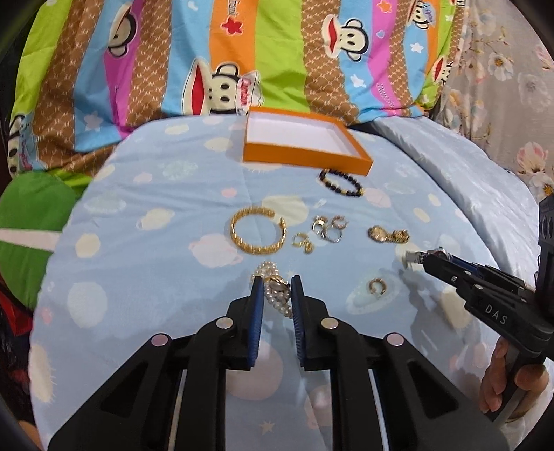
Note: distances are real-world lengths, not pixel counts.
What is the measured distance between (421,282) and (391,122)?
55.5cm

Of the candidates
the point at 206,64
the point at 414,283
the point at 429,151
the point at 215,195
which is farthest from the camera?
the point at 429,151

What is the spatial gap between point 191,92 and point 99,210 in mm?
398

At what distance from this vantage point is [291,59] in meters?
0.48

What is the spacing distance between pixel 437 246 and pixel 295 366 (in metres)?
0.25

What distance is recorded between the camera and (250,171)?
0.952ft

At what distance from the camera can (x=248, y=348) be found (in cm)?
6.4

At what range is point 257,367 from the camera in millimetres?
131

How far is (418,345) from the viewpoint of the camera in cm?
14.8

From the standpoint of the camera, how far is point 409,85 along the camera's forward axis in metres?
0.64

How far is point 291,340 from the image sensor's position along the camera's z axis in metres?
0.15

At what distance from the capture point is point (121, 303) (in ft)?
0.46

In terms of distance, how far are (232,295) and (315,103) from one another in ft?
1.86

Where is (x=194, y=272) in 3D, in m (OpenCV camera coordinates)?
(-0.072, 0.041, 0.176)

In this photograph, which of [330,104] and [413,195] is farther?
[330,104]

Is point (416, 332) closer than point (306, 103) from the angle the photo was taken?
Yes

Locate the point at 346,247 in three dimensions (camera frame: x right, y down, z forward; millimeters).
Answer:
(74, 24, 221)

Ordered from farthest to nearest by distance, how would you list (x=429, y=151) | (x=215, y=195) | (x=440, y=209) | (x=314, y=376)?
1. (x=429, y=151)
2. (x=440, y=209)
3. (x=215, y=195)
4. (x=314, y=376)

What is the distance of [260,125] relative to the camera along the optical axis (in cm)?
41.6

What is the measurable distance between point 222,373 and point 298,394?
0.350ft

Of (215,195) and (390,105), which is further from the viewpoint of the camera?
(390,105)

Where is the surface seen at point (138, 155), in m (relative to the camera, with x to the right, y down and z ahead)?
(-0.228, -0.116, 0.289)

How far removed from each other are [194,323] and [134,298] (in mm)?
59
